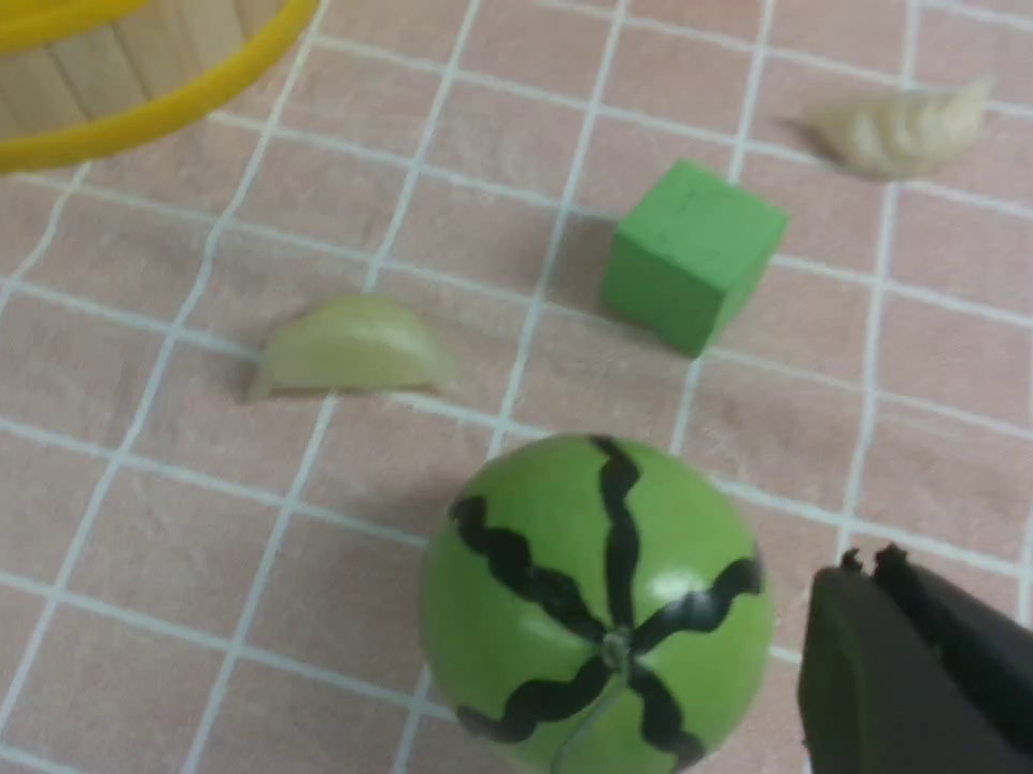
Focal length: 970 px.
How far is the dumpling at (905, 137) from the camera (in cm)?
30.4
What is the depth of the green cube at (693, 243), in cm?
26.5
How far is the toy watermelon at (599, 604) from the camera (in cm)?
19.7
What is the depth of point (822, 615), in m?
0.098
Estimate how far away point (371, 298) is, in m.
0.267
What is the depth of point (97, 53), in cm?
26.8
